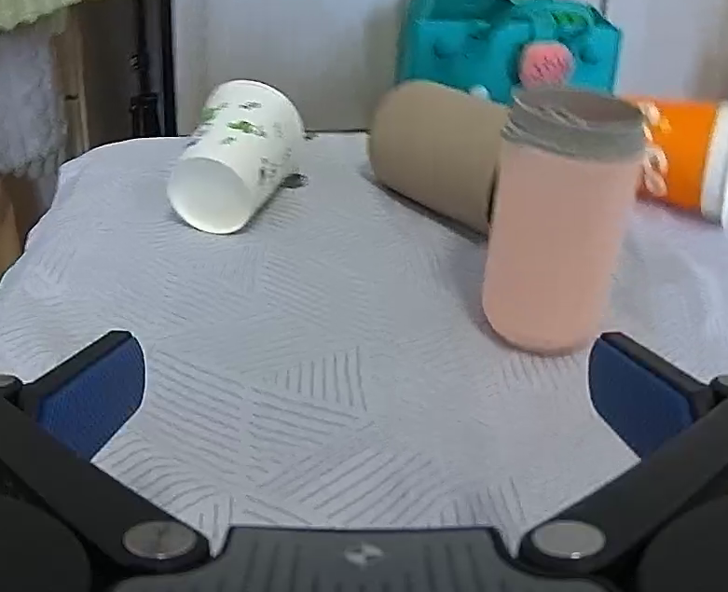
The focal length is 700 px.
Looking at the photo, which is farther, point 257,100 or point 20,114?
point 20,114

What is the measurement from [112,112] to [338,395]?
1.059m

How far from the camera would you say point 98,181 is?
0.442m

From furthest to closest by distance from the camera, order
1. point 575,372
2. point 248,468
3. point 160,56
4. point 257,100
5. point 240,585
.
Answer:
point 160,56 → point 257,100 → point 575,372 → point 248,468 → point 240,585

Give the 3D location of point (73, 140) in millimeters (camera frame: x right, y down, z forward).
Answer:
(-495, -251, 1084)

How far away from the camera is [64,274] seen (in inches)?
13.52

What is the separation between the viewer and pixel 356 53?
1013 mm

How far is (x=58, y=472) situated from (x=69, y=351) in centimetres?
23.7

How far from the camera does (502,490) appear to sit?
0.246m

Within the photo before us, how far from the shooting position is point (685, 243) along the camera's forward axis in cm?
42.0

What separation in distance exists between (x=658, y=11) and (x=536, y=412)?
1050mm

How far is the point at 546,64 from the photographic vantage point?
83.5 centimetres

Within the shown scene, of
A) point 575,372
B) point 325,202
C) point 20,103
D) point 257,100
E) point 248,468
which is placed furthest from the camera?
point 20,103

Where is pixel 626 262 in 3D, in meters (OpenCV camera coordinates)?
(0.158, -0.017, 0.397)

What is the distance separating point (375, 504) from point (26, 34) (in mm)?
917

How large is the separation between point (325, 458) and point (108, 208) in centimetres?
24.0

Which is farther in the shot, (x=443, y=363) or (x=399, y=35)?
(x=399, y=35)

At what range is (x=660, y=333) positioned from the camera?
33.5 cm

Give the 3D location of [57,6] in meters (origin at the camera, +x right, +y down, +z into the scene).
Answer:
(-0.331, -0.298, 0.642)

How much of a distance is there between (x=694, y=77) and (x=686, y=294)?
3.239 ft

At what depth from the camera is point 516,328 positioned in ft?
1.026

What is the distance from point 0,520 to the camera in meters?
0.063

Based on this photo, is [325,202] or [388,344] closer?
[388,344]
